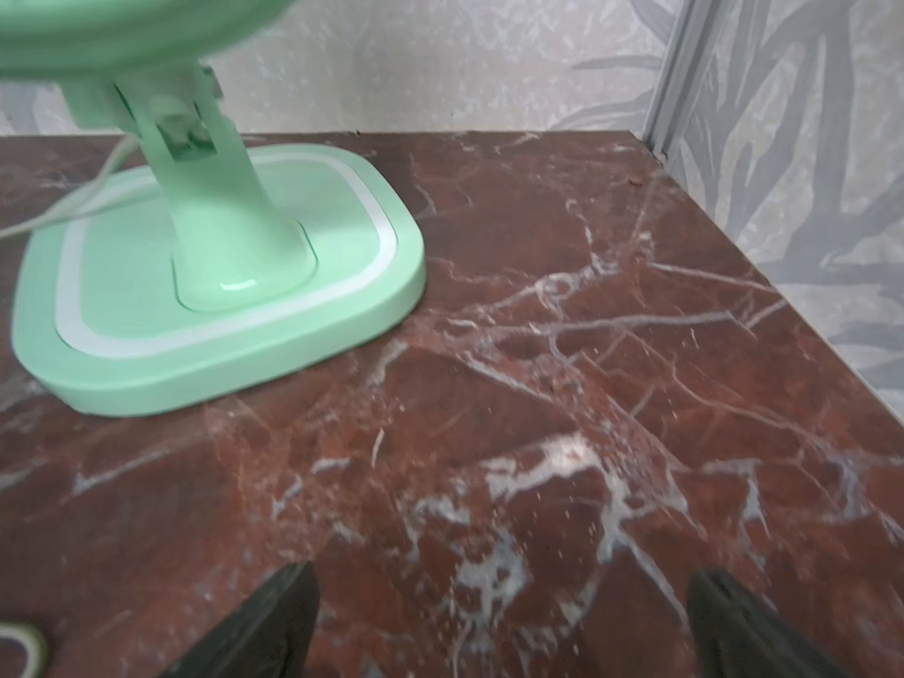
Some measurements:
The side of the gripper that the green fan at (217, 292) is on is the left.
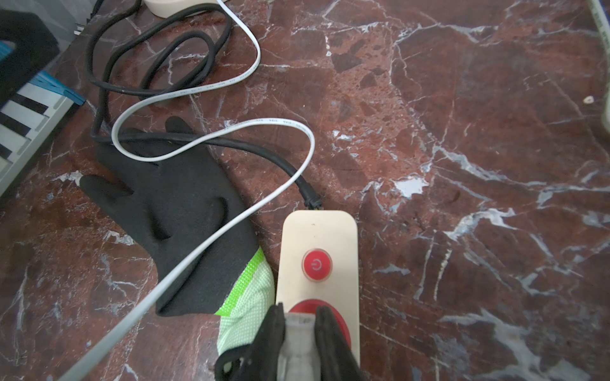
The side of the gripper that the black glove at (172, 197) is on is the left.
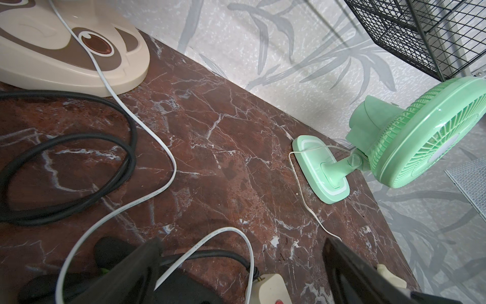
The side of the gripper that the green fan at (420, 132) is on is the right.
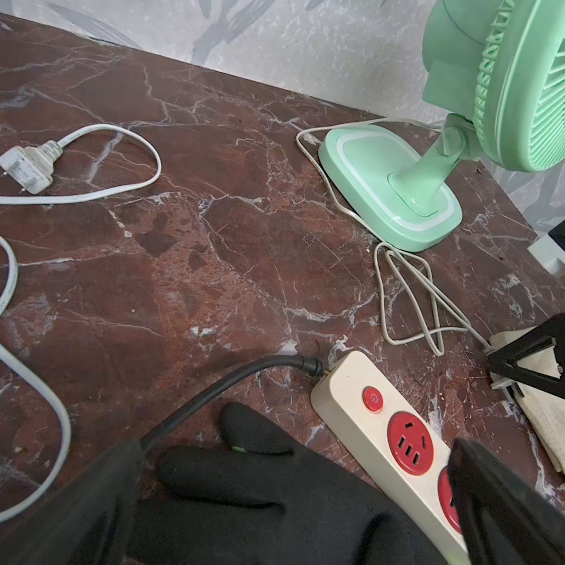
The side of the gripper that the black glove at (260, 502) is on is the left.
